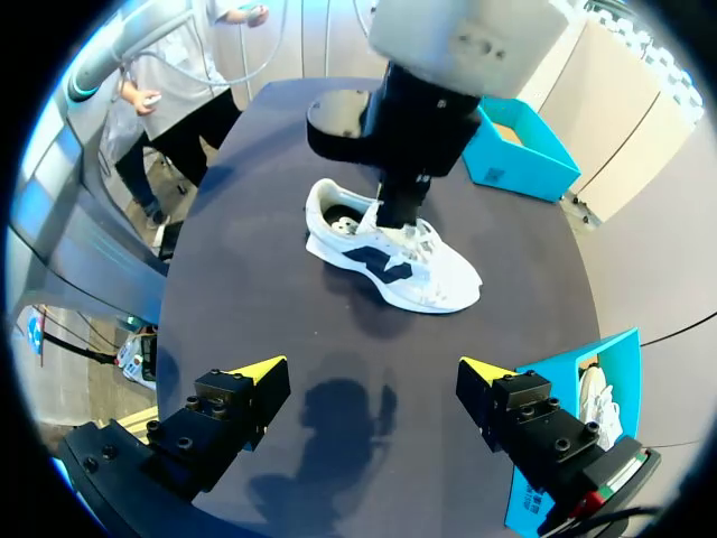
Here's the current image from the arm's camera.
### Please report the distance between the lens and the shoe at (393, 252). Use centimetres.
29.2 cm

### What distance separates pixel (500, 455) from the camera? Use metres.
0.276 m

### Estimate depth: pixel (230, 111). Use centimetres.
75.0 cm

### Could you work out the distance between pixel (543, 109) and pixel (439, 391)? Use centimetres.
230.3 cm

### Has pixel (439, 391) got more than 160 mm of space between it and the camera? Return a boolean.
True

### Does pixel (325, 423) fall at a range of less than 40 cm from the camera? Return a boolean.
True

